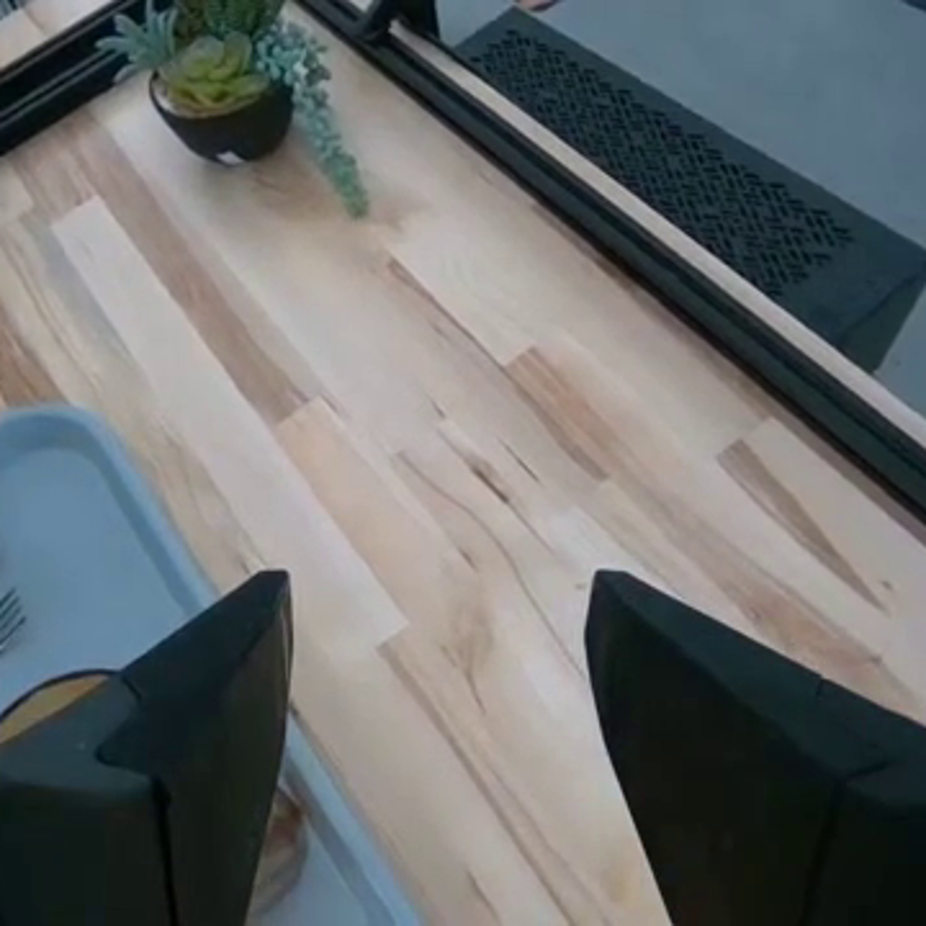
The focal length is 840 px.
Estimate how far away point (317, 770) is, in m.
0.402
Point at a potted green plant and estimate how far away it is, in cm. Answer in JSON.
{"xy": [230, 60], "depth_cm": 55.8}
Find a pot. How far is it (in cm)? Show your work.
Pixel: (235, 137)
Edge pixels: (165, 121), (288, 124)
Apparent size = sqrt((288 - 165)^2 + (124 - 121)^2) = 123 px
Real size: about 8.7 cm
Distance from the camera = focal length * real size / apparent size = 840 * 8.7 / 123 = 59.4 cm
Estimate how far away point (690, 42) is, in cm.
178.0
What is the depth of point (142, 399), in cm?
53.5
